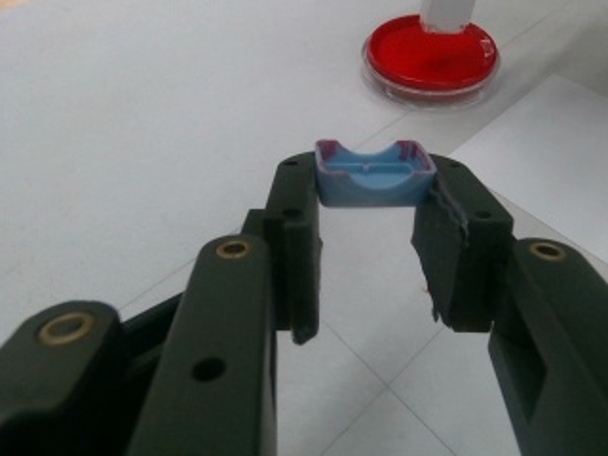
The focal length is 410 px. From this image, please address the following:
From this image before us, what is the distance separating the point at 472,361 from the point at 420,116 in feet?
0.445

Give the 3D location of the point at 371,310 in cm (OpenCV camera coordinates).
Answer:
(2.6, 3.2, 15.9)

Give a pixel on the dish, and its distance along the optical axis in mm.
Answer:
[432,52], 238 mm

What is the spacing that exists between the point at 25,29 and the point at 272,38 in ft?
0.583

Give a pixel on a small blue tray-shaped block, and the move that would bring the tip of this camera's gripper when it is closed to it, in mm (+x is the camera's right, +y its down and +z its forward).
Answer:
(375, 173), offset (0, -6, -24)

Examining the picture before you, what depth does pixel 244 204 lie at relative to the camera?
0.196m

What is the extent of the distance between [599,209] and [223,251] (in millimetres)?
180

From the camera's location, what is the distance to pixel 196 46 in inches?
11.06

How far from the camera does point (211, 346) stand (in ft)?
0.179

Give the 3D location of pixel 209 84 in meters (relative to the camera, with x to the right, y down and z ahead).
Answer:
(-0.056, -0.087, 0.254)

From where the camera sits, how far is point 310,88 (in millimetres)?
245

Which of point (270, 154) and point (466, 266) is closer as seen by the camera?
point (466, 266)

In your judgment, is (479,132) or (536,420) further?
(479,132)

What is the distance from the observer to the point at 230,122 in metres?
0.232

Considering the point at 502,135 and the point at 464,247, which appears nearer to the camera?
the point at 464,247

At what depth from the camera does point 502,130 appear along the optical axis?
0.695 ft

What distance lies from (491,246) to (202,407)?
0.054 metres

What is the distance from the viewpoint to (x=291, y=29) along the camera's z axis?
28.7 cm

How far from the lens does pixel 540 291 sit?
0.195ft
